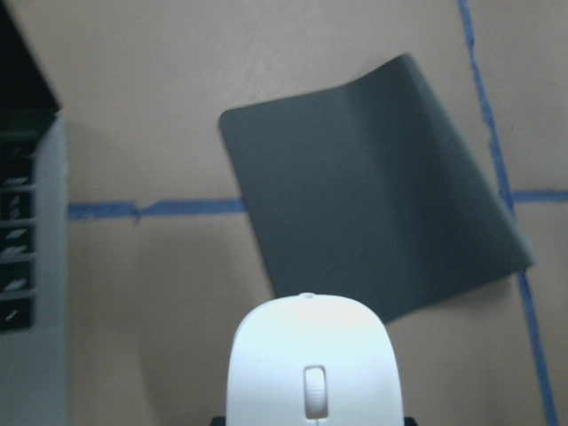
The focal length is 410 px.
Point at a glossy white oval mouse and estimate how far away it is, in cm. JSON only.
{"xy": [309, 354], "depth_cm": 13.6}
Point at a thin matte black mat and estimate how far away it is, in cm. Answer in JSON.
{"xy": [372, 204], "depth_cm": 27.7}
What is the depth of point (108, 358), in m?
0.220
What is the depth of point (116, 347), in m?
0.222
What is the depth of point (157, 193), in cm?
25.1
